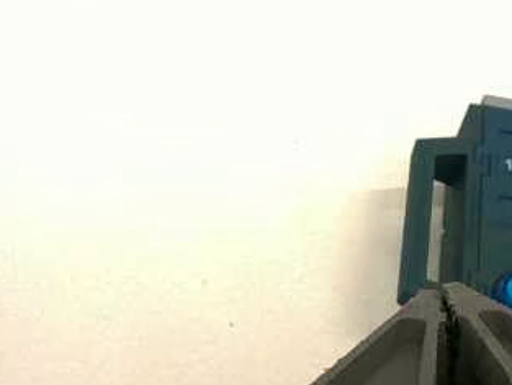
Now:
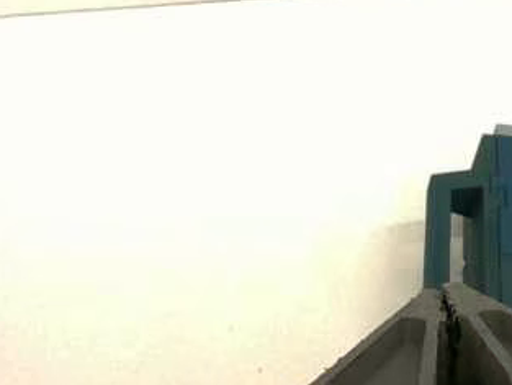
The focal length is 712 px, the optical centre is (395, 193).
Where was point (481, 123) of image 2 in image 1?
[469, 95]
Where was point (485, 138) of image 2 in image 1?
[471, 108]
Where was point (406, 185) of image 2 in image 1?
[389, 152]
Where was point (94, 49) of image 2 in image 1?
out of view
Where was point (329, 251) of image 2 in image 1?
[308, 212]
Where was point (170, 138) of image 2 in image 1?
[154, 89]
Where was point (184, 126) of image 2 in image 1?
[168, 79]
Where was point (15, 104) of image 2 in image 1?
out of view
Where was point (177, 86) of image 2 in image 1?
[164, 38]
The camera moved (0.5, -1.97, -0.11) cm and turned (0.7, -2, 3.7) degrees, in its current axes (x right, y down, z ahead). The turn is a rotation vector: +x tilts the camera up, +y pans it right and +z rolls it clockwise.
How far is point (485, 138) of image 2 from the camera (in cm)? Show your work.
Same point in image 1: (471, 108)
Lens distortion: small
Without the rotation = (471, 108) rotated by (-0.7, 2, -3.7) degrees = (491, 111)
Disparity in y = 111 - 138 = -27 px
Pixels from centre = 111 - 193 = -82 px
Depth = (focal length * move down - pixels from centre * move ahead) / disparity = (712 * (-1.97) - (-82) * (-0.11)) / (-27) = (-1402.64 - 9.02) / (-27) = -1411.66 / (-27) = 52.3 cm
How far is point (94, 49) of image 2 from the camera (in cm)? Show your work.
Same point in image 1: out of view, so can't triangulate
Depth by eye ~ 63.4 cm
